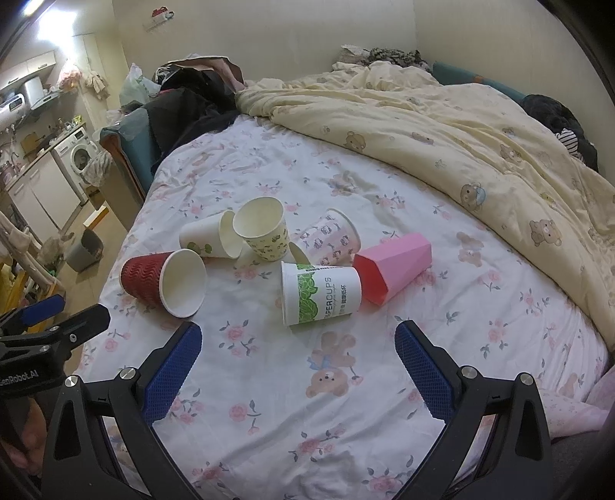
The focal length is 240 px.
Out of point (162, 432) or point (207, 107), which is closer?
point (162, 432)

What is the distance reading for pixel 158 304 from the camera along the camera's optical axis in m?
0.246

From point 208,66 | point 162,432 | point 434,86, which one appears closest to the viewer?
point 162,432

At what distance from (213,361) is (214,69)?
1.342m

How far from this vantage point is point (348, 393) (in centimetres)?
20.2

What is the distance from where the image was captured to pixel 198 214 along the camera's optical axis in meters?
0.429

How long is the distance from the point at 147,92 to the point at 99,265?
1035mm

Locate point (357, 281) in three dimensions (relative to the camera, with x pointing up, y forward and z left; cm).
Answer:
(-2.6, 24.1, -6.2)

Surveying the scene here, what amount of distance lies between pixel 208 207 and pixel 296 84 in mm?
997

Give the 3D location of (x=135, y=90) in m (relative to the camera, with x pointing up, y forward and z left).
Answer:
(0.803, 0.725, 0.787)

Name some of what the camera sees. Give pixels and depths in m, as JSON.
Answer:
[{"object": "cream bear-print duvet", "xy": [442, 127], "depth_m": 0.444}, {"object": "pink patterned cup", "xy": [332, 240], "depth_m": 0.278}, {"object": "pink angular cup", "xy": [392, 267], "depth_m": 0.243}, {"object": "yellow patterned cup", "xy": [263, 229], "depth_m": 0.292}, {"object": "red ribbed cup", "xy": [163, 280], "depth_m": 0.247}]

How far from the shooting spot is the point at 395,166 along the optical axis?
442 millimetres

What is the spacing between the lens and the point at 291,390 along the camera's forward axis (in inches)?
8.40

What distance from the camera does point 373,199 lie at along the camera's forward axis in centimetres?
38.9

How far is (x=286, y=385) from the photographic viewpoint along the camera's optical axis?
21.9 centimetres

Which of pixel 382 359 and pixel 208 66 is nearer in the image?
pixel 382 359

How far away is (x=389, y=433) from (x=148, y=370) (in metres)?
0.210

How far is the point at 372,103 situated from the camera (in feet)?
1.994
